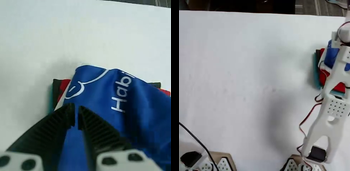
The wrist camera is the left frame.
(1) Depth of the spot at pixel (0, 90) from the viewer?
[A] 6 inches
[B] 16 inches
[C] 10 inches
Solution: [C]
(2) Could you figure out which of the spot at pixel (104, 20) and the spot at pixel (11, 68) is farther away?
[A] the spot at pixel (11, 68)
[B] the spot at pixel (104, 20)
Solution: [B]
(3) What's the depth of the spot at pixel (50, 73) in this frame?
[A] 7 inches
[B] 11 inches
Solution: [B]
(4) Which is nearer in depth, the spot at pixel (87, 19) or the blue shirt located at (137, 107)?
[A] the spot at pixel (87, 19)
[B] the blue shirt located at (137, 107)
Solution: [B]
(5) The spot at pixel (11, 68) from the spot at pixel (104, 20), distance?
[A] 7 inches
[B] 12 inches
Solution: [A]
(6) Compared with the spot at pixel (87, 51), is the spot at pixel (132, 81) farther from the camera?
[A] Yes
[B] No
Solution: [B]
